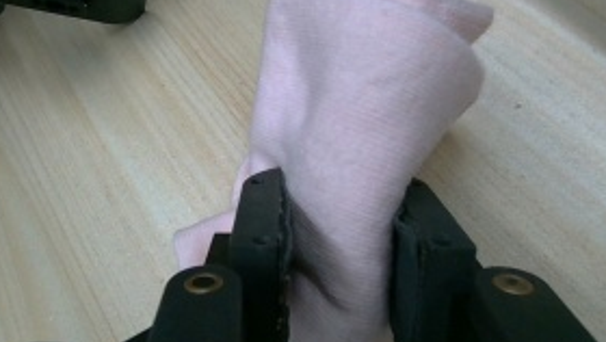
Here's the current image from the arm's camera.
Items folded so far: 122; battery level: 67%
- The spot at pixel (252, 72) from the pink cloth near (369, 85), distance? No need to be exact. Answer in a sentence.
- Between the spot at pixel (252, 72) and the pink cloth near (369, 85), the distance is 70 mm.
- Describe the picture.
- A black gripper has its two jaws on either side of a folded, pale pink piece of fabric above a light wood-grain surface.
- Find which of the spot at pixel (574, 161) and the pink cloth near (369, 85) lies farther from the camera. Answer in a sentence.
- Comparing the pink cloth near (369, 85) and the spot at pixel (574, 161), the more distant object is the spot at pixel (574, 161).
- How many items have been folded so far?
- So far, 122 items have been folded.
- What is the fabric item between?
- The fabric item is between the two black gripper jaws.
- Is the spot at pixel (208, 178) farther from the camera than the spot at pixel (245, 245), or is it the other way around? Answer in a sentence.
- Of the spot at pixel (208, 178) and the spot at pixel (245, 245), the camera is farther from the spot at pixel (208, 178).
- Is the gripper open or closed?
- Partly closed around the fabric.
